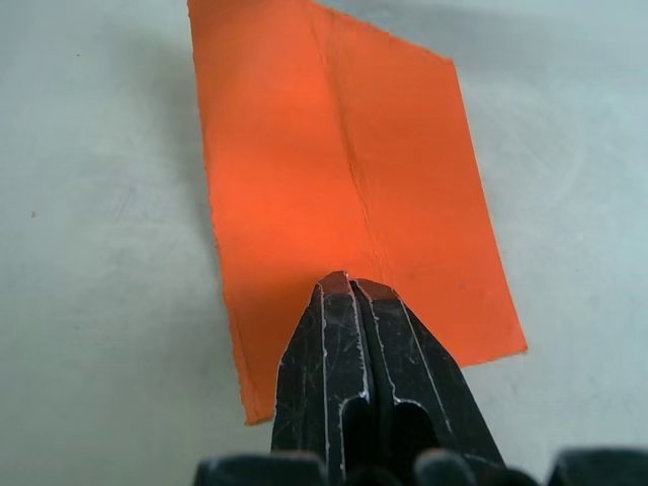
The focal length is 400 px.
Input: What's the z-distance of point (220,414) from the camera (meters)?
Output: roughly 0.094 meters
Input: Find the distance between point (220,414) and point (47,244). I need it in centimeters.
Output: roughly 6.6 centimeters
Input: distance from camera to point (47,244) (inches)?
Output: roughly 4.2 inches
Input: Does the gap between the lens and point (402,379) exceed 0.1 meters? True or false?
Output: false
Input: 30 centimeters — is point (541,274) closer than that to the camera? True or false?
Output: true
